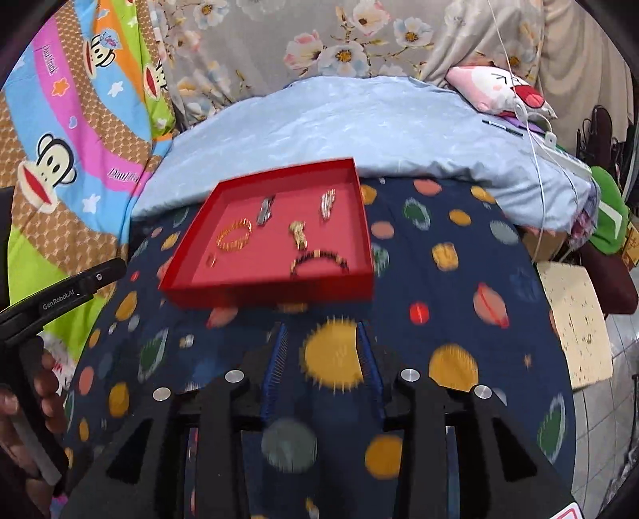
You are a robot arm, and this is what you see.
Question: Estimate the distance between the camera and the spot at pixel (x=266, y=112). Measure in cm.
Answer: 76.4 centimetres

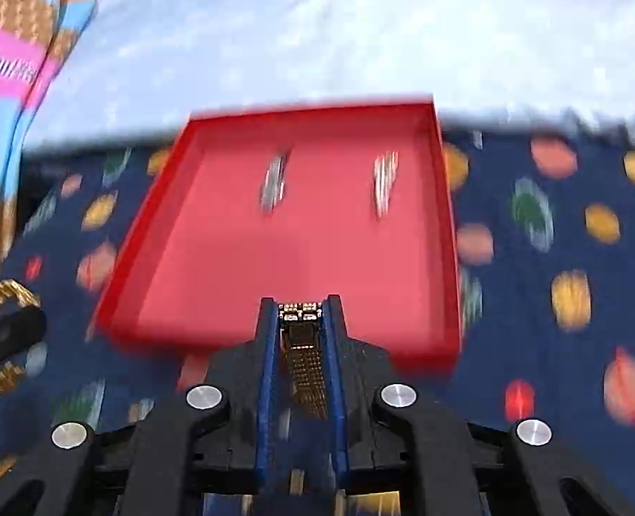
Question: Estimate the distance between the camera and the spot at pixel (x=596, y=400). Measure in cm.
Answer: 23.9 centimetres

